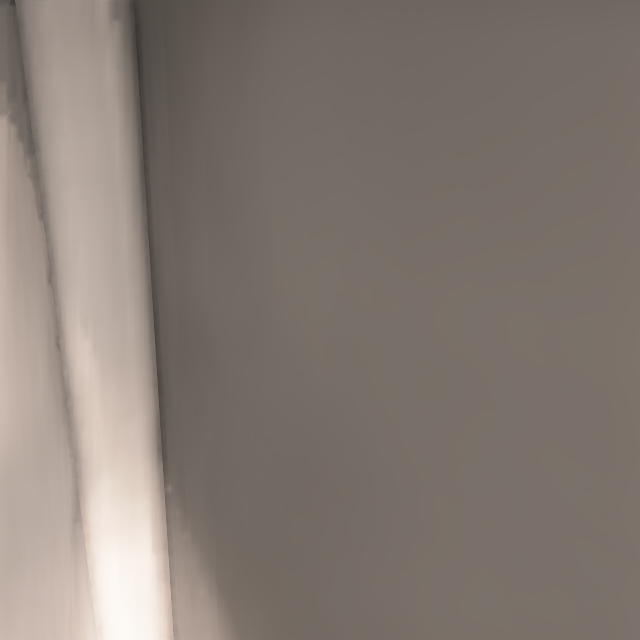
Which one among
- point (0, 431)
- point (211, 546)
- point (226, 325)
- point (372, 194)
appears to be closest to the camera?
point (372, 194)

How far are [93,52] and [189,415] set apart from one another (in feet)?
1.992

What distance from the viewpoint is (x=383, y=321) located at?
0.139 m

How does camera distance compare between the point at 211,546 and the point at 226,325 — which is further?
the point at 211,546

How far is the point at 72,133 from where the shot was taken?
49.0 cm

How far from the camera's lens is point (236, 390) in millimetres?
290

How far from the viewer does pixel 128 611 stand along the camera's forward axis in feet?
2.279

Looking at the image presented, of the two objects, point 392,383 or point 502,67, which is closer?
point 502,67

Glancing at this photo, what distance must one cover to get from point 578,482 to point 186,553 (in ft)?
2.248

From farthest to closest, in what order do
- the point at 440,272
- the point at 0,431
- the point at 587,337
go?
the point at 0,431, the point at 440,272, the point at 587,337

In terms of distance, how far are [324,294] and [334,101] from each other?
9.9cm

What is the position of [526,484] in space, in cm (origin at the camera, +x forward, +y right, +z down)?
(9.8, 6.8, 5.4)

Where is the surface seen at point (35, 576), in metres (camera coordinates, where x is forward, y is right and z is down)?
(0.201, -0.191, 0.172)

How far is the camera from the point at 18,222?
10.81 inches

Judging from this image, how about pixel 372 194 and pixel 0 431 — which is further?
pixel 0 431

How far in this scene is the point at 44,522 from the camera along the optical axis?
0.810 feet

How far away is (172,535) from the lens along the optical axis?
65.9 cm

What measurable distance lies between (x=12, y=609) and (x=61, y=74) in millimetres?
670

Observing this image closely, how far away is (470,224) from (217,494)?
40.4 cm

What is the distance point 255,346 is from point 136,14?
638 mm

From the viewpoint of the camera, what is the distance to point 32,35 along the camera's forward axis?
44.4cm

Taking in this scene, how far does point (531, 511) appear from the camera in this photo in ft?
0.318

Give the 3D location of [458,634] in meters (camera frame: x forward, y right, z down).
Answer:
(0.122, 0.057, 0.129)
